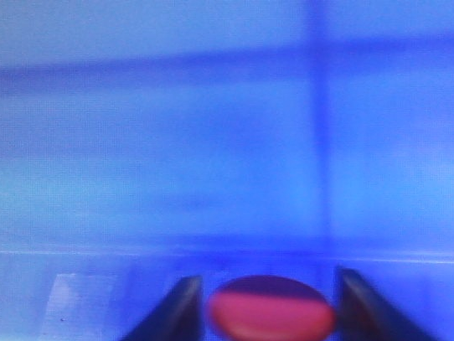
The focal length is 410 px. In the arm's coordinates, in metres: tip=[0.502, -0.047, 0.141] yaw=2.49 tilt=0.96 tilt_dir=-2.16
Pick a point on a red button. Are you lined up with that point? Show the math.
Red button: pixel (271, 314)
Where the gripper would land if lowered straight down: (270, 304)
Offset right in the picture ~ 0.001 m
Offset up in the picture ~ -0.007 m
Picture right, in the arm's axes = (cos(yaw), sin(yaw)) = (cos(2.49), sin(2.49)) = (-0.795, 0.606)
Picture up, in the arm's axes = (-sin(yaw), cos(yaw)) = (-0.606, -0.795)
Move = offset right * picture right + offset up * picture up = 0.001 * (-0.795, 0.606) + (-0.007) * (-0.606, -0.795) = (0.003, 0.006) m
Target = tip + move = (0.502, -0.047) + (0.003, 0.006) = (0.505, -0.041) m
Distance to move = sqrt(0.003**2 + 0.006**2) = 0.007 m
Lined up (within 0.02 m)? 0.007 < 0.02, so yes
